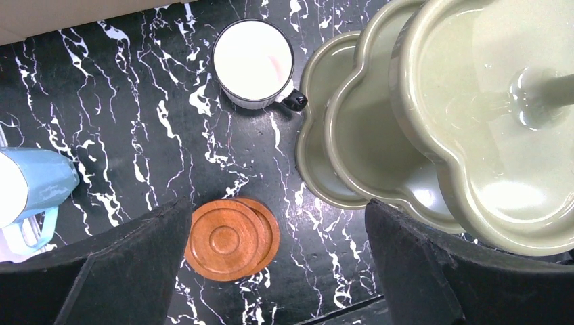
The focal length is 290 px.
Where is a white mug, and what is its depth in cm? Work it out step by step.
Pixel: (254, 57)
Opposite edges: (218, 80), (294, 58)
Size in the image = √((294 − 218)² + (80 − 58)²) = 79 px
True size ≈ 8.5 cm
Distance = focal length × true size / size in the image = 290 × 8.5 / 79 = 31.2 cm
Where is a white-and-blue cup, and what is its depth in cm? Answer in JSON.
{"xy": [38, 172], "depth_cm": 30.7}
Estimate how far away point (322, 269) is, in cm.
43.8
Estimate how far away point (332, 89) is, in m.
0.414
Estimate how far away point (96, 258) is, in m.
0.073
